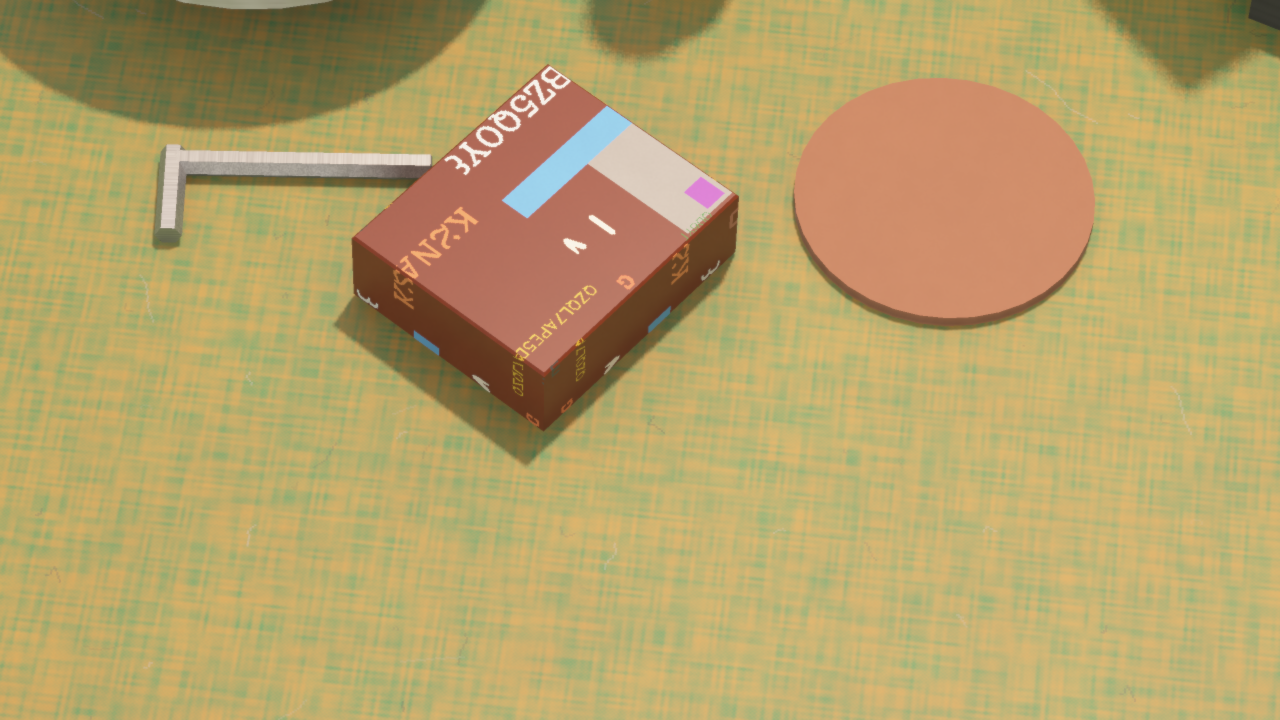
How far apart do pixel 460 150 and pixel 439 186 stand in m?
0.015

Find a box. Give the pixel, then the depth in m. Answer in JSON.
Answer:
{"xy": [545, 246], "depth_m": 1.493}

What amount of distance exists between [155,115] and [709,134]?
0.168m

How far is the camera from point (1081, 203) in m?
1.538

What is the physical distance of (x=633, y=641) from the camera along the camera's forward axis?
145.0 cm

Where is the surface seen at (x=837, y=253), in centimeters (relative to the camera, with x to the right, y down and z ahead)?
(5.9, -3.2, 152.6)

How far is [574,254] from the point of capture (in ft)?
4.895

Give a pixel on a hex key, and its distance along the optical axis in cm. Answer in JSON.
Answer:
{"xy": [266, 166], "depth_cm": 153.7}

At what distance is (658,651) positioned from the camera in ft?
4.752

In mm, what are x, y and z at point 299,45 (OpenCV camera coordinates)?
(-104, -96, 1572)

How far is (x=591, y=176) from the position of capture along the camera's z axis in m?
1.509

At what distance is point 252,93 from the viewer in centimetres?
156.0

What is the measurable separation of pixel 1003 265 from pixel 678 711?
0.595 feet

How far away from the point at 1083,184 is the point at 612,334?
0.515ft

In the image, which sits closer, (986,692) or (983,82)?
(986,692)

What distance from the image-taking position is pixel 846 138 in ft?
5.087

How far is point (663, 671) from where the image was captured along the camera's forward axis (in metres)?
1.445

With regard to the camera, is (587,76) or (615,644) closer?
(615,644)
